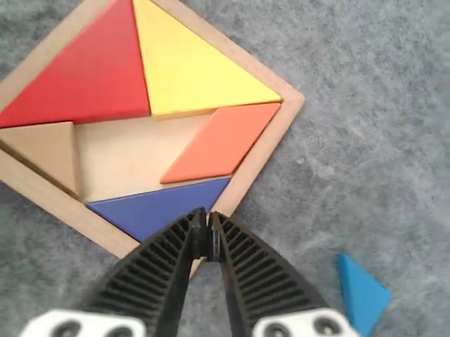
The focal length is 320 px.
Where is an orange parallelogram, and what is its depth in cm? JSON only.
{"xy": [221, 140], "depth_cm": 16.1}
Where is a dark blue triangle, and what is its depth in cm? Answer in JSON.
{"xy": [158, 206], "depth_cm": 15.0}
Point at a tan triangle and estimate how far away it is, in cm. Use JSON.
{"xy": [46, 151], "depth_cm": 14.2}
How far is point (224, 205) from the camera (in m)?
0.16
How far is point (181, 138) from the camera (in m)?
0.16
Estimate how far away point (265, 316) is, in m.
0.08
